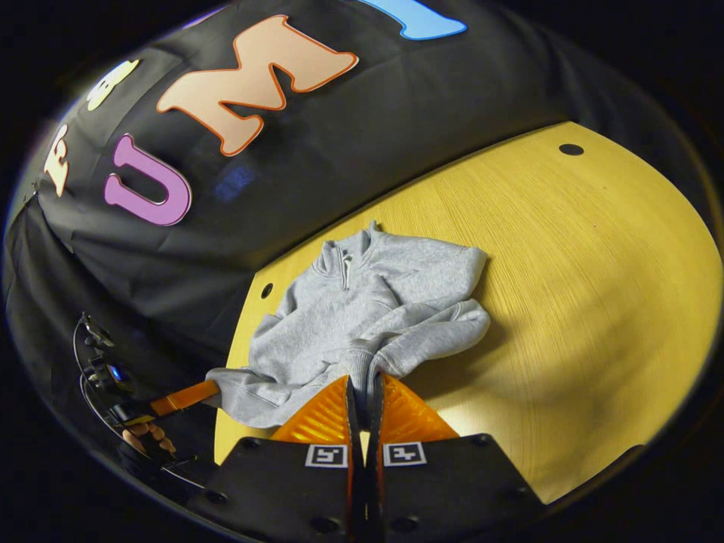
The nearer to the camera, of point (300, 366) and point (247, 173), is point (300, 366).
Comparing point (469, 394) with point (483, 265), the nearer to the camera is point (469, 394).
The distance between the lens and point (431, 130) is 0.394 m.
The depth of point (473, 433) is 0.177 m.
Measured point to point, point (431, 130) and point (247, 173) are 0.409 m apart.
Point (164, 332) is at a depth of 0.694 m.
